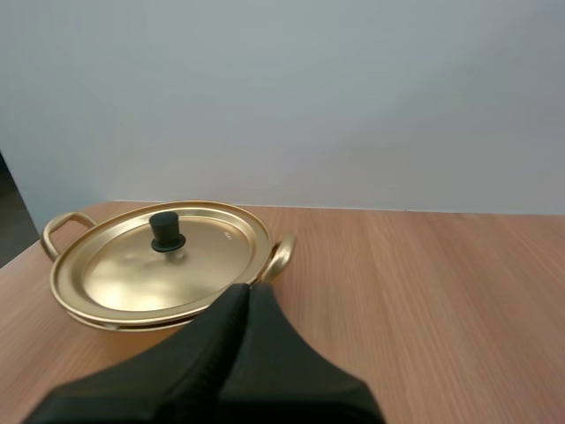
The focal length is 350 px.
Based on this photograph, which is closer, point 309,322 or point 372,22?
point 309,322

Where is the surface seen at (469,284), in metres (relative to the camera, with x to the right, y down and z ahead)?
(0.186, 0.076, 0.351)

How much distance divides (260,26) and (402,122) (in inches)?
8.14

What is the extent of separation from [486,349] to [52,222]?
0.379 meters

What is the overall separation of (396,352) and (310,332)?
0.073 m

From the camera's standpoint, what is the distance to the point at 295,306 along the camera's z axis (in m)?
0.327

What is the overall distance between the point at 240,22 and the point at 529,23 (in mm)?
322

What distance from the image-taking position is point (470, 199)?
47.8 centimetres

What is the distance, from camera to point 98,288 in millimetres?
248

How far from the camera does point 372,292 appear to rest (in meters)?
0.343

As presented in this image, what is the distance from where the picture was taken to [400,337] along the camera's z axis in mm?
292

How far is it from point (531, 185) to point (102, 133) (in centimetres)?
59.4

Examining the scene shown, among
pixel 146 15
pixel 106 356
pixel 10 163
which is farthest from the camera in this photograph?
pixel 10 163

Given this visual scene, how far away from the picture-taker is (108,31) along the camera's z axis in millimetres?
406

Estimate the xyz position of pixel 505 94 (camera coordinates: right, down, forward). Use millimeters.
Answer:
(263, -141, 413)

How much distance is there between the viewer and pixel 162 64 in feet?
1.383

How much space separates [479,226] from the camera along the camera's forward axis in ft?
1.491

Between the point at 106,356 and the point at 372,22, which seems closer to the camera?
the point at 106,356

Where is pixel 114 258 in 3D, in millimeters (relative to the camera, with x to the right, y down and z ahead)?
(-141, 38, 277)

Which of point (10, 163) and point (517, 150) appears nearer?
point (517, 150)

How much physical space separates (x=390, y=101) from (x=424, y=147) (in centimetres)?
7.8

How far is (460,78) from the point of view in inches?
16.04

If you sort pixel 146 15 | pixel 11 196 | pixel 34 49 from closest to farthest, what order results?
pixel 146 15 < pixel 34 49 < pixel 11 196
